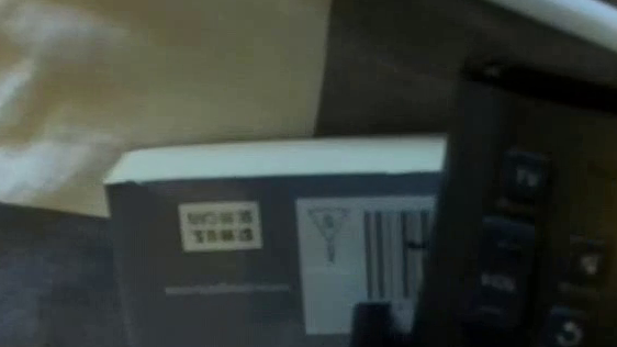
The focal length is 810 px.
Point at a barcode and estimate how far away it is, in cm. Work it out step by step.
Location: (394, 255)
Opposite edges: (397, 211), (397, 301)
Apparent size = 301 - 211 = 90 px
Actual size ≈ 1.8 cm
Distance from the camera = focal length * actual size / apparent size = 810 * 1.8 / 90 = 16.2 cm
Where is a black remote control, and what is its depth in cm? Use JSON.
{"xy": [586, 255], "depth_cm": 13.5}
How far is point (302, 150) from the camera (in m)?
0.16
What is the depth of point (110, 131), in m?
0.17
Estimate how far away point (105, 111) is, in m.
0.17
